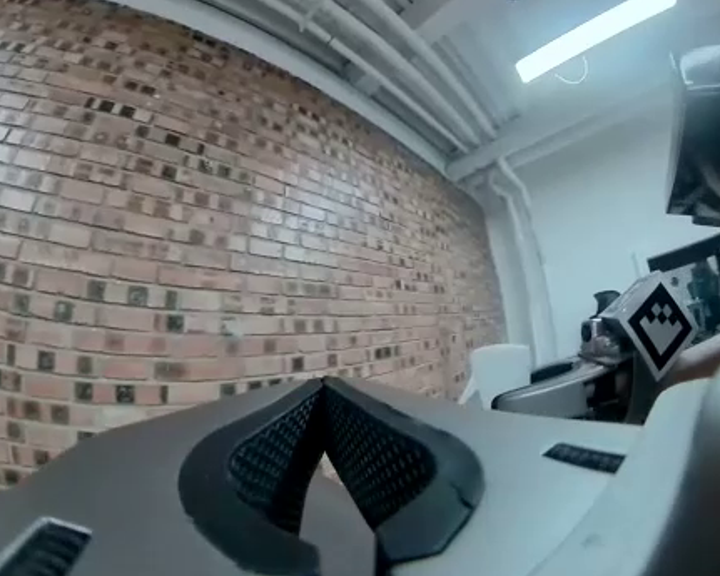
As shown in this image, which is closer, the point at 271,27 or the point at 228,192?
the point at 228,192

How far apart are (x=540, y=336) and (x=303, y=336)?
213.9cm

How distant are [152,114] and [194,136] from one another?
0.16 meters

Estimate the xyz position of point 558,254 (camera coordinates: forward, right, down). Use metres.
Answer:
(2.021, 1.809, -0.238)

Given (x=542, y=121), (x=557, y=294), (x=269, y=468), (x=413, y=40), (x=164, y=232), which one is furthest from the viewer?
(x=557, y=294)

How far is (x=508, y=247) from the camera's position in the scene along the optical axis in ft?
8.20

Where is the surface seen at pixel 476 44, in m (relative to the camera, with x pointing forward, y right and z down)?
(1.280, 0.941, -1.730)

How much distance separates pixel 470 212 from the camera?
2.34m

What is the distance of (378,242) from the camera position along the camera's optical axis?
3.894 feet

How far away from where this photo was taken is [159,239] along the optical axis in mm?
535

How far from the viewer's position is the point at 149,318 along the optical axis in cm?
50.2

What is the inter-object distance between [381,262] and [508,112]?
2245 mm

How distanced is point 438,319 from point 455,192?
1.32m

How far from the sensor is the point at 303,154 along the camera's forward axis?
37.13 inches

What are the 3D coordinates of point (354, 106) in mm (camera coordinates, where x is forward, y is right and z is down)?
(1292, -5, -1099)

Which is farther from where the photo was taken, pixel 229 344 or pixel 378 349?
pixel 378 349

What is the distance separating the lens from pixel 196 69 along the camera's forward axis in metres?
0.61

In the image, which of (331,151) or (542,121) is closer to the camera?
(331,151)

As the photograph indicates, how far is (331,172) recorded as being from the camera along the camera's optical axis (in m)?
1.04

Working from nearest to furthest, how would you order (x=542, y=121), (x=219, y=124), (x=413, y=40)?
1. (x=219, y=124)
2. (x=413, y=40)
3. (x=542, y=121)

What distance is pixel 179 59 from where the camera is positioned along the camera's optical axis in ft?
1.85

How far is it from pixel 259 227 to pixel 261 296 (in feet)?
0.74
